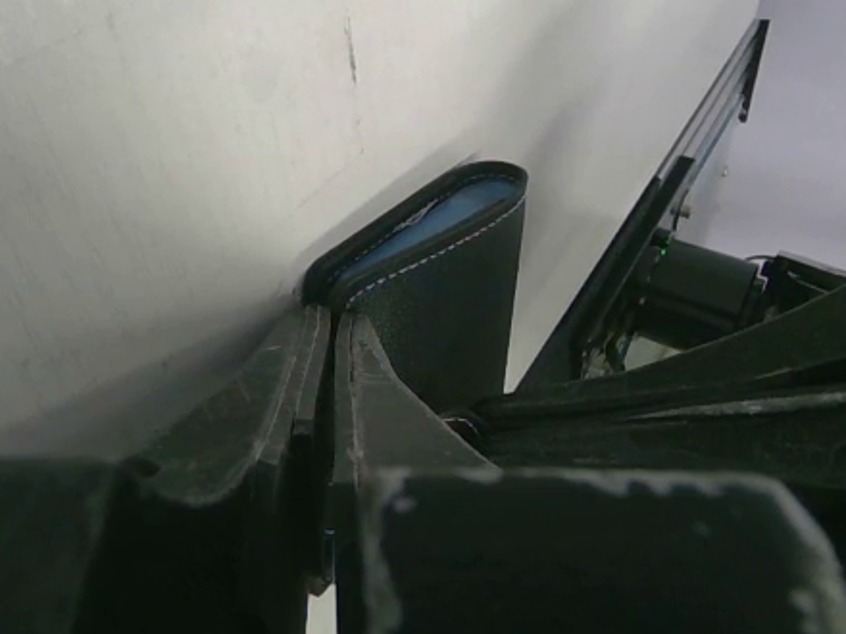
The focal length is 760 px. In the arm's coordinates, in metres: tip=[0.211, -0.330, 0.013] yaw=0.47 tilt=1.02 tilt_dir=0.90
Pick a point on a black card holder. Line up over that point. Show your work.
Black card holder: at (429, 271)
Where the gripper would land: (304, 308)
Gap right in the picture: about 0.021 m
Gap up in the picture: about 0.004 m
Picture right, in the arm's axes = (cos(yaw), sin(yaw)) = (cos(0.47), sin(0.47)) = (0.892, 0.453)
Picture up, in the arm's axes = (-sin(yaw), cos(yaw)) = (-0.453, 0.892)
Move = gap right * picture right + gap up * picture up = 0.021 * (0.892, 0.453) + 0.004 * (-0.453, 0.892) = (0.017, 0.013) m
New position = tip + move = (0.211, -0.330) + (0.017, 0.013) = (0.228, -0.317) m
Distance to move = sqrt(0.017^2 + 0.013^2) = 0.021 m
Lined up to begin with (within 0.02 m)? 0.021 >= 0.02, so no
